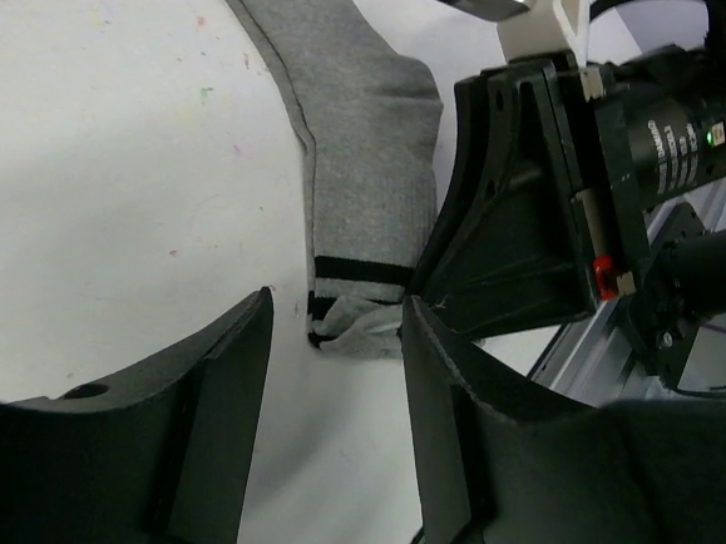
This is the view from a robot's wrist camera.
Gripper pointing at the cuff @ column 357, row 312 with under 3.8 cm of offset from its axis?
No.
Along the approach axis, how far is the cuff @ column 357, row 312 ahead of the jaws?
Approx. 0.038 m.
